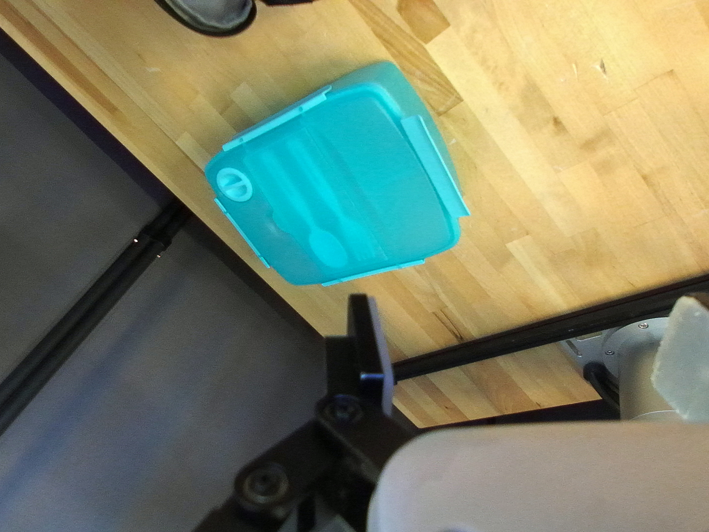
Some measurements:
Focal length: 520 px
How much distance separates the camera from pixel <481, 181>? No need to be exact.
approx. 0.55 m
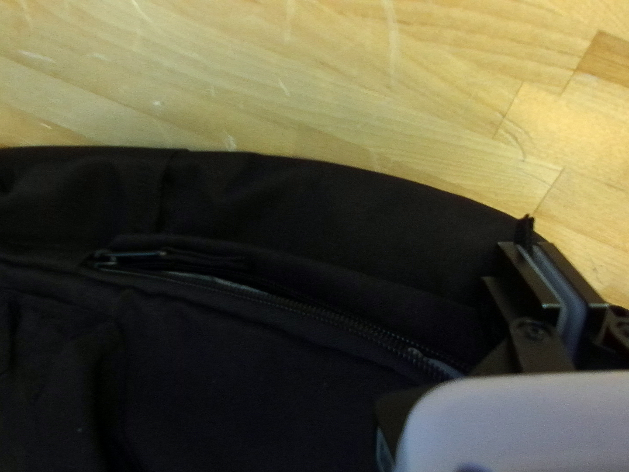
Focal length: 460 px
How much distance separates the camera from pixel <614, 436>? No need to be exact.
approx. 0.07 m
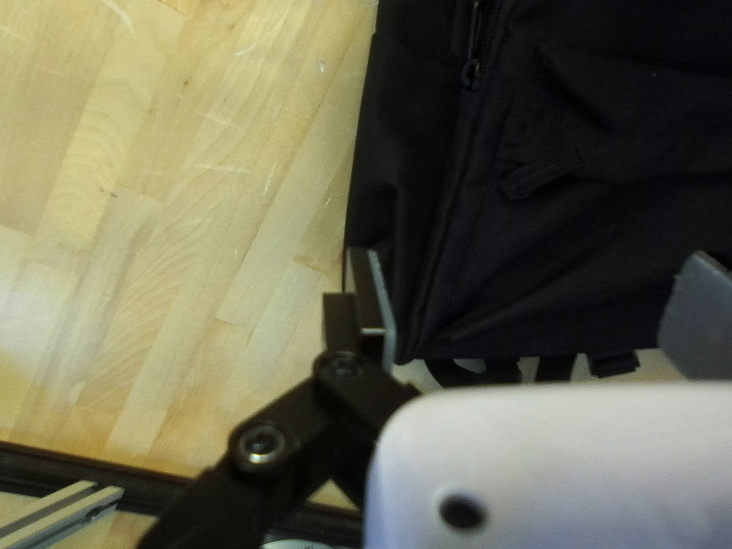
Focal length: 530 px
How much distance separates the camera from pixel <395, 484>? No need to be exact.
approx. 0.08 m
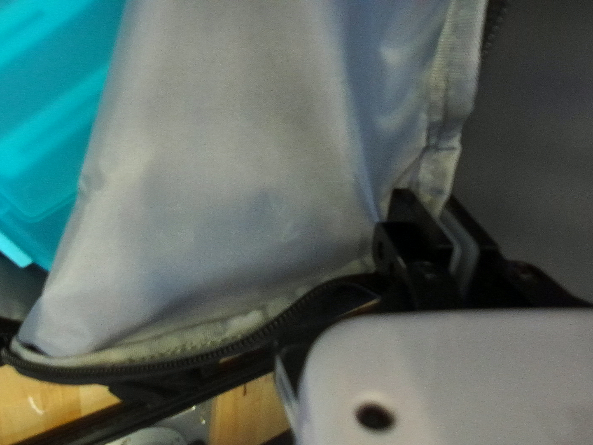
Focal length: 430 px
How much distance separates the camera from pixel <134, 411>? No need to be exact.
approx. 0.37 m
